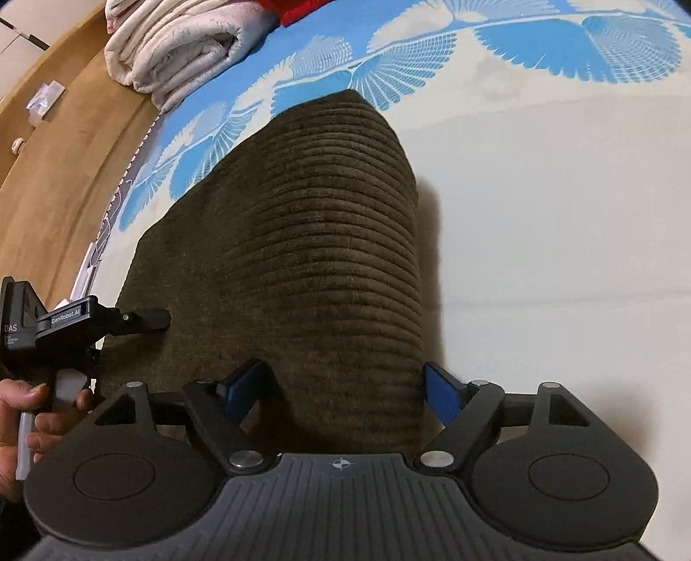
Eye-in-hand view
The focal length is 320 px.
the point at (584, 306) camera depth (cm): 15
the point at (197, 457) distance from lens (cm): 5
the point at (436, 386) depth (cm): 12
